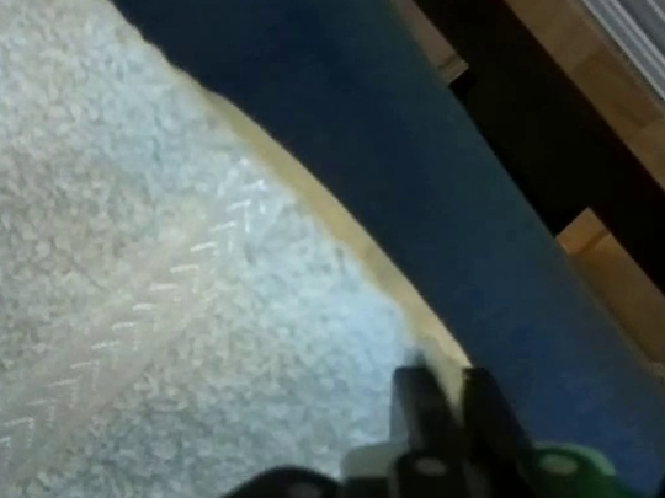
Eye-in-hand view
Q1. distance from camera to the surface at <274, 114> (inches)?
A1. 8.3in

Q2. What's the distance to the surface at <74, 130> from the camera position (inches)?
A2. 7.5in

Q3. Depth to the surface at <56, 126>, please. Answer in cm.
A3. 19.1cm

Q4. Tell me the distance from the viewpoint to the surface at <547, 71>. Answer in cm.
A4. 40.6cm

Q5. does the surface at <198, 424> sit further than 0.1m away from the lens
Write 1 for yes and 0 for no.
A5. 1

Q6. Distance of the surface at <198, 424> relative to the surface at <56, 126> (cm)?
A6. 7.0cm

